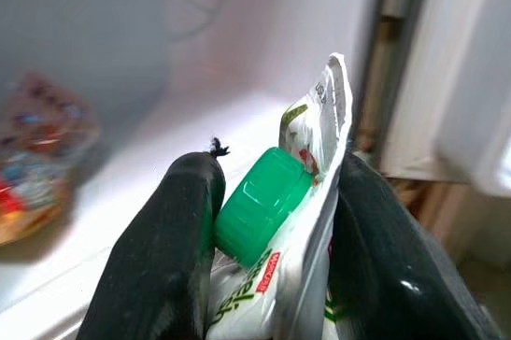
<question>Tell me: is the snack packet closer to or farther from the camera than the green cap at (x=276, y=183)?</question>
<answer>Farther</answer>
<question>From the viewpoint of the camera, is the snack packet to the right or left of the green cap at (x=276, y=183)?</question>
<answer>Left</answer>
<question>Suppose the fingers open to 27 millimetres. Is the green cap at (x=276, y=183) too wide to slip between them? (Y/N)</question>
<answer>N</answer>
